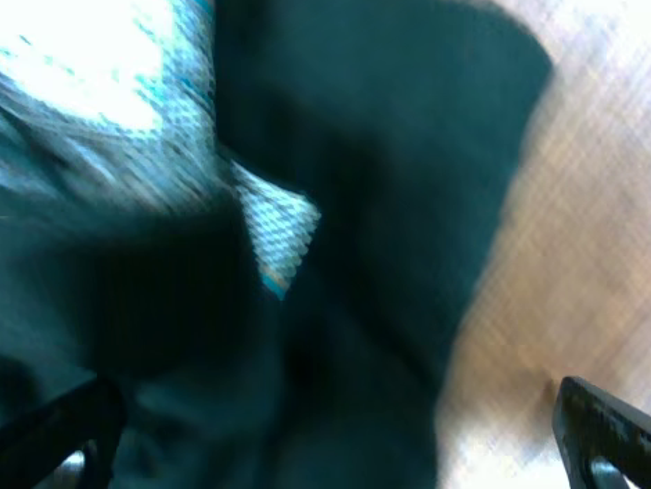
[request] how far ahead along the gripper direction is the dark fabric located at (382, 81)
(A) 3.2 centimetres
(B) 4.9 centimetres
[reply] (A) 3.2 centimetres
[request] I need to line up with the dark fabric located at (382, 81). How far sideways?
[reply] 1.0 centimetres to the right
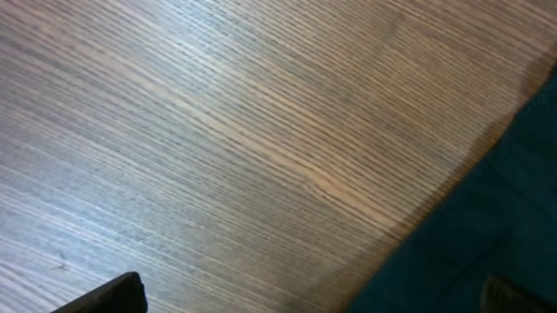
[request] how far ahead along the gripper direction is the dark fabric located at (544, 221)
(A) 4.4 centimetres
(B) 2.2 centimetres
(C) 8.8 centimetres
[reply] (C) 8.8 centimetres
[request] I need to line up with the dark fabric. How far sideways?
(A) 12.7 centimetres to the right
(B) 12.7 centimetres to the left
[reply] (A) 12.7 centimetres to the right
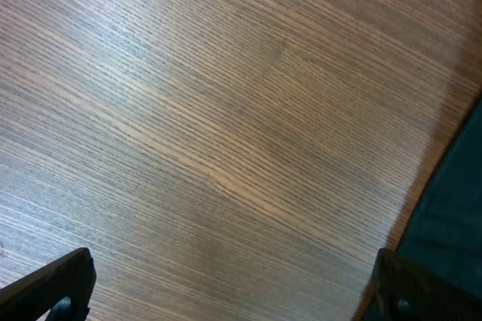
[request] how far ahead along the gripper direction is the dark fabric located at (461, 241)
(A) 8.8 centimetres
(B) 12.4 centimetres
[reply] (A) 8.8 centimetres
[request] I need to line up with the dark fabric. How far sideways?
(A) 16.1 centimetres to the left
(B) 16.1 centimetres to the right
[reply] (B) 16.1 centimetres to the right
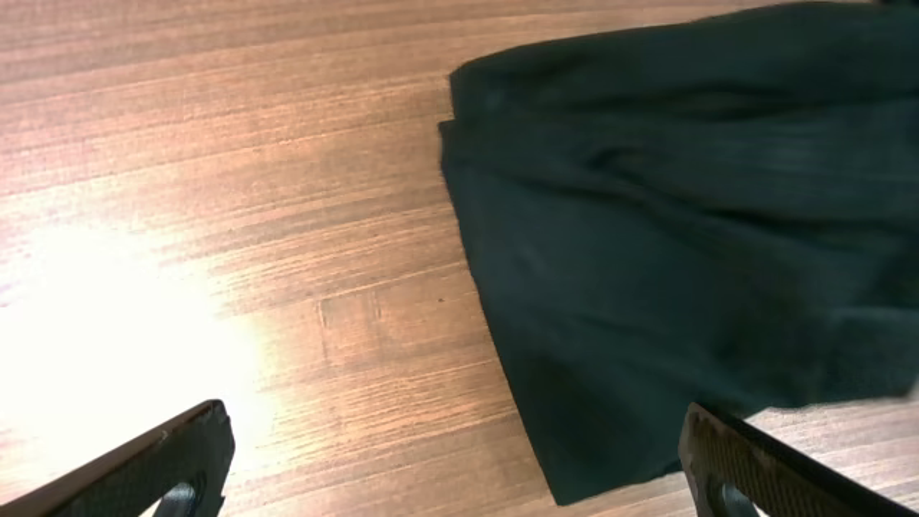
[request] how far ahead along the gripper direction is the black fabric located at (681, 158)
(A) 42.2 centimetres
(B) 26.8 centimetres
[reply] (B) 26.8 centimetres
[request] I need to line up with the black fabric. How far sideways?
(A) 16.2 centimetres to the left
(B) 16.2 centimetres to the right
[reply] (B) 16.2 centimetres to the right
